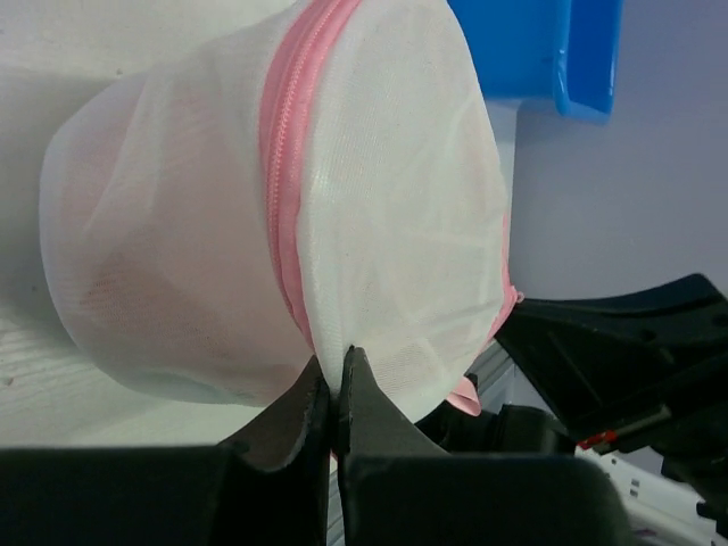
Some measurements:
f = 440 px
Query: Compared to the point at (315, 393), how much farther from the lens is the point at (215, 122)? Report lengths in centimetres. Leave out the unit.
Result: 2.4
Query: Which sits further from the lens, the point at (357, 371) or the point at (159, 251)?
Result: point at (159, 251)
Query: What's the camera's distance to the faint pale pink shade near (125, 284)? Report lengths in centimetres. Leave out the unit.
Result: 14.0
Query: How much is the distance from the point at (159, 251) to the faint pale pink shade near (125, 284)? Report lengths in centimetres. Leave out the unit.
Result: 1.7
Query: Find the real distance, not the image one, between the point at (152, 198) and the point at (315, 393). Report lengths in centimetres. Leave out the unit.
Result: 8.1
